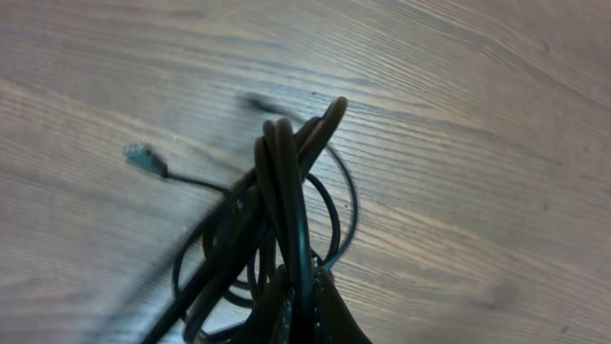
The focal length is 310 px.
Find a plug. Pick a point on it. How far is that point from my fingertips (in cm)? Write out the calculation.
Where the fingertips would meet: at (303, 282), depth ≈ 9.5 cm
Plug: at (143, 158), depth ≈ 29.1 cm
Forward = object depth - fingertip depth = 29.1 - 9.5 = 19.6 cm
Right of the fingertips ≈ -15.2 cm
Down from the fingertips ≈ -4.7 cm
Distance = √(forward² + right² + down²) = √(19.6² + (-15.2)² + (-4.7)²) = 25.2 cm
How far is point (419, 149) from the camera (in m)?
0.345
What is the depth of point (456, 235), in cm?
35.6
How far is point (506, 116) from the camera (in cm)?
36.5
